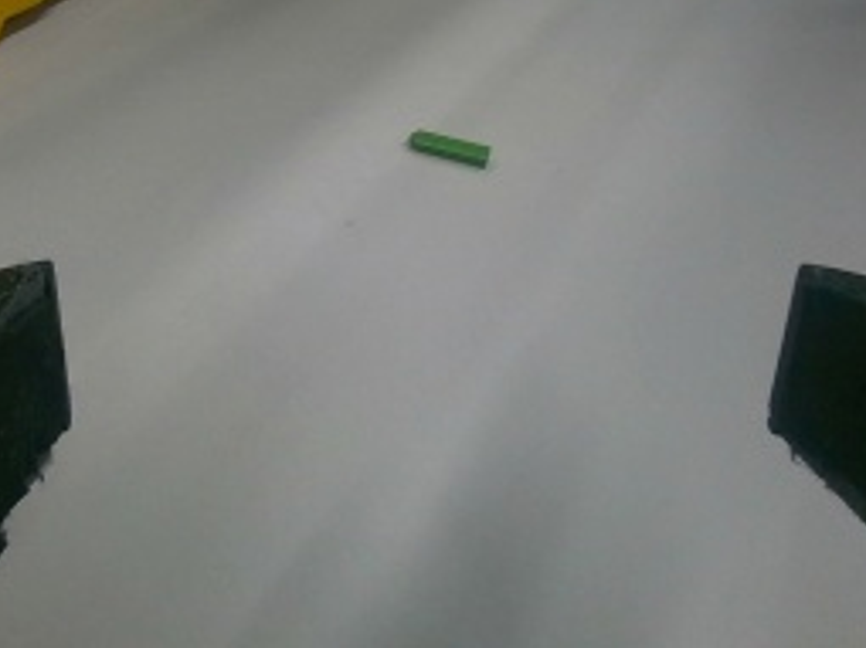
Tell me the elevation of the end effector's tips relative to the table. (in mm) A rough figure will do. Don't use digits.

sixty-three millimetres

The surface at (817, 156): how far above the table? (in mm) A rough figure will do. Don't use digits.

zero millimetres

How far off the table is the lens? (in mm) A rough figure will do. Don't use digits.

one hundred forty-nine millimetres

